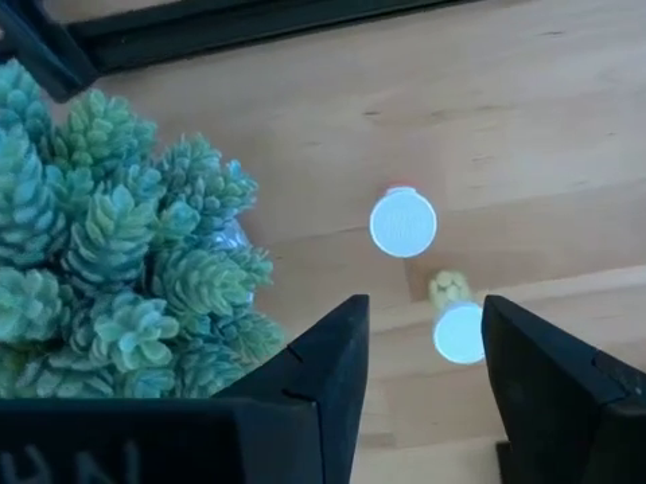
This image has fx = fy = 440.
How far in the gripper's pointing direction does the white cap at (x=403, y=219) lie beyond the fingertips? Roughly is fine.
7 cm
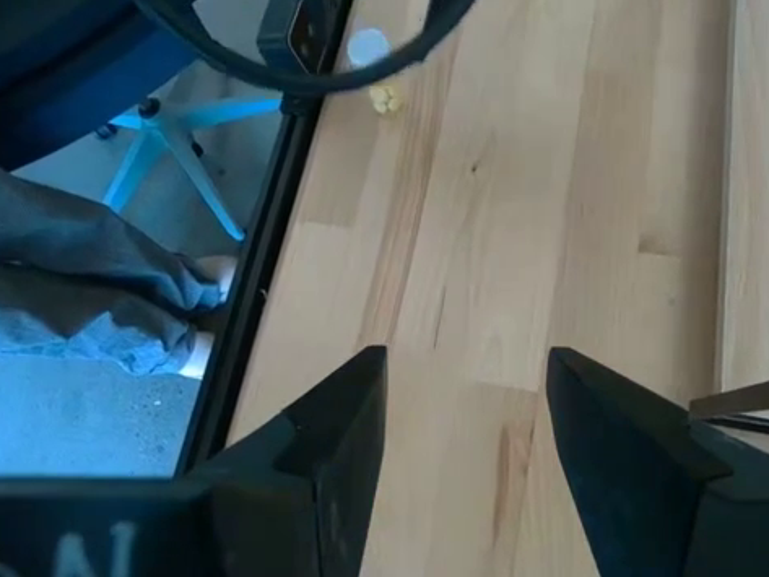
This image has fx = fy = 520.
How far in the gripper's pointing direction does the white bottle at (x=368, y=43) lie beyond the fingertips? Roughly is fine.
27 cm
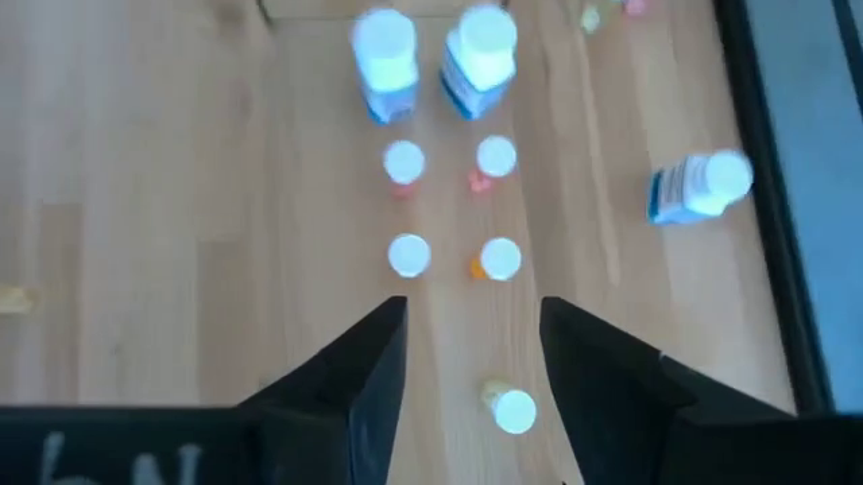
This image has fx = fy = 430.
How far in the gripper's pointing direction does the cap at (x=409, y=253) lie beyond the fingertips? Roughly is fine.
17 cm
